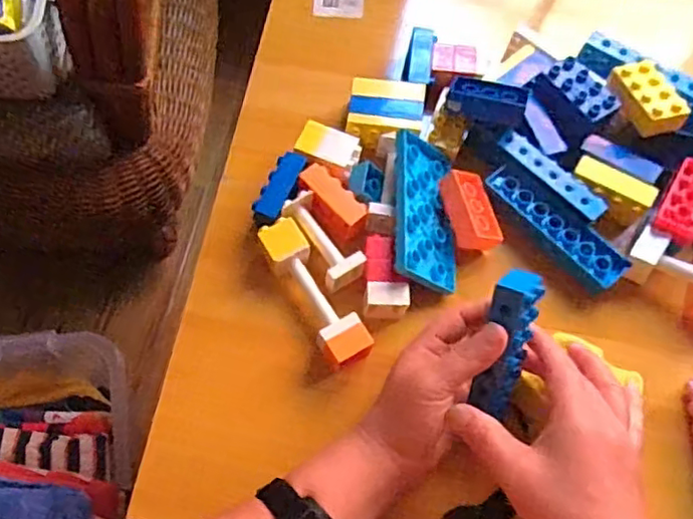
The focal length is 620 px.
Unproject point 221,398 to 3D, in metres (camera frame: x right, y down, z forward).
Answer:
(-0.105, 0.115, 0.495)

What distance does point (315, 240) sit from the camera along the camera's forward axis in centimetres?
51.6

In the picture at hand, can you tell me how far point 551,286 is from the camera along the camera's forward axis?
0.550 metres

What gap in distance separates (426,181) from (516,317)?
17.0cm

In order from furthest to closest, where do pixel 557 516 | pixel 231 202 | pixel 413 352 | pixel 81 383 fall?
pixel 81 383, pixel 231 202, pixel 413 352, pixel 557 516

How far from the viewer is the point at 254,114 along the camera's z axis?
610 mm

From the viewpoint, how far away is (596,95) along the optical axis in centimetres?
56.7

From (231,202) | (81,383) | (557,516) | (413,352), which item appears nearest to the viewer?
(557,516)

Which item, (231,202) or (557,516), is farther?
(231,202)

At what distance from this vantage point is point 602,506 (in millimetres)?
359

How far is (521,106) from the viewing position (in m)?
0.566

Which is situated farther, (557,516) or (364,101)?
(364,101)

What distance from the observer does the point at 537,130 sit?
56.7cm

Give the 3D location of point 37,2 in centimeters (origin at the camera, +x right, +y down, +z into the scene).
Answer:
(-29.6, -24.3, 57.7)

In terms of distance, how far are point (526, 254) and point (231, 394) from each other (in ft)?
0.901

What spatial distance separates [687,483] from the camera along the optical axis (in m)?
0.489

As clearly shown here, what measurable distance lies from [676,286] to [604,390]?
161 millimetres

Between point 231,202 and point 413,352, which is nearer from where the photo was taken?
point 413,352

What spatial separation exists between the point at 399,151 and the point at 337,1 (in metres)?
0.220

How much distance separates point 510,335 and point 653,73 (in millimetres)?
296

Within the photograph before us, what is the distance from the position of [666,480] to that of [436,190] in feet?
0.928

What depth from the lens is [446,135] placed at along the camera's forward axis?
57.7 cm

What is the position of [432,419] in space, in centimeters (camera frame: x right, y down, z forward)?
(5.4, 10.7, 41.7)
